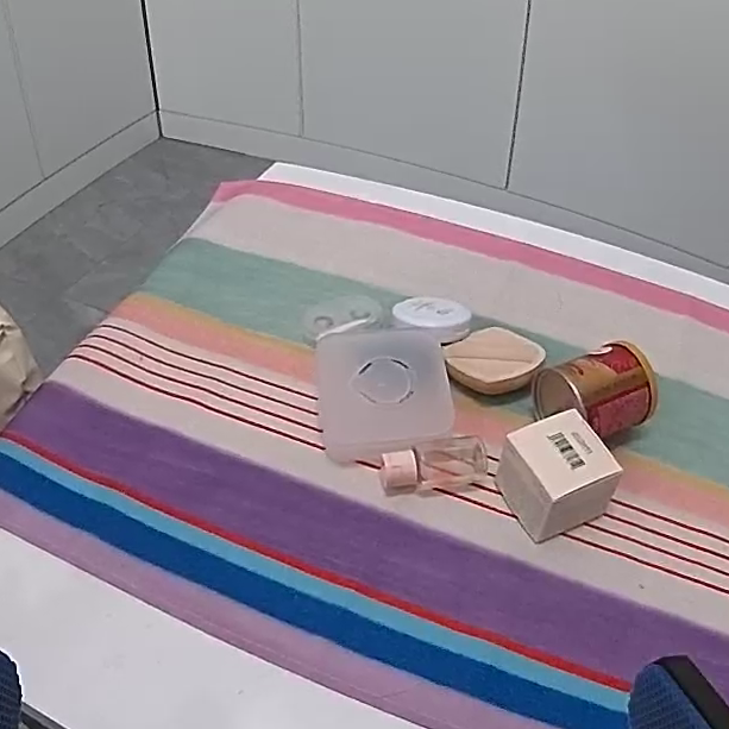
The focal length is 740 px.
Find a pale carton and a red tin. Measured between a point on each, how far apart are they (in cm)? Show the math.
Pale carton: pixel (558, 476), depth ≈ 37.9 cm
Red tin: pixel (597, 393), depth ≈ 41.0 cm
Offset across the image ≈ 5.9 cm
Depth offset = 41.0 − 37.9 = 3.1 cm
Total distance = √(offset across the image² + depth offset²) = √(5.9² + 3.1²) = 6.7 cm
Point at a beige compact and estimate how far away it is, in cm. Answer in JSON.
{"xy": [492, 363], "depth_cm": 46.7}
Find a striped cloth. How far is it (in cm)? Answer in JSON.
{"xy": [318, 553], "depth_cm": 40.3}
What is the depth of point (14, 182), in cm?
137.9
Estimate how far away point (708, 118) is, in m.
1.022
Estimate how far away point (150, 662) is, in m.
0.361
